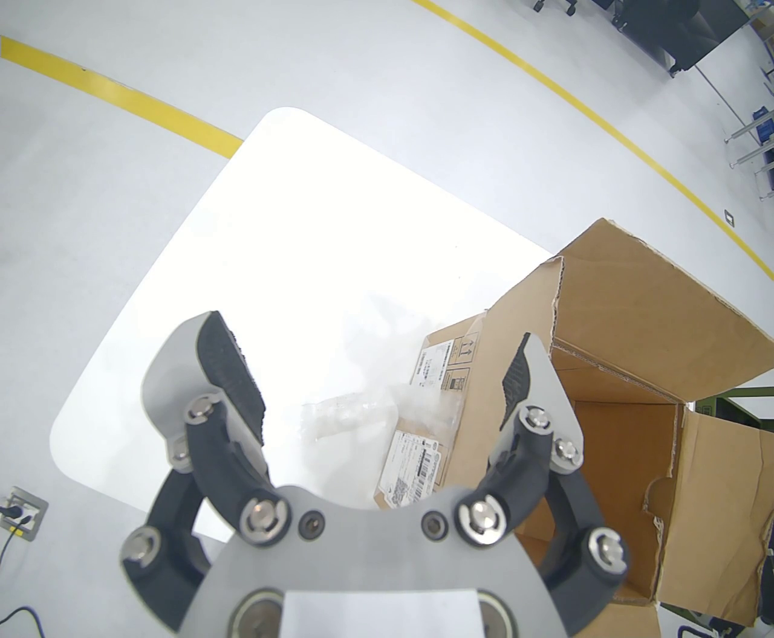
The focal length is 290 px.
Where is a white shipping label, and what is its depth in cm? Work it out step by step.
Position in the image: (433, 359)
Edge pixels: (425, 386), (438, 344)
Apparent size = sqrt((438 - 425)^2 + (386 - 344)^2) = 44 px
Real size: about 5.8 cm
Distance from the camera = focal length * real size / apparent size = 290 * 5.8 / 44 = 38.2 cm
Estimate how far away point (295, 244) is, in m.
0.419
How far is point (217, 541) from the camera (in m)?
0.325
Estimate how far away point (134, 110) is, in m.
0.971
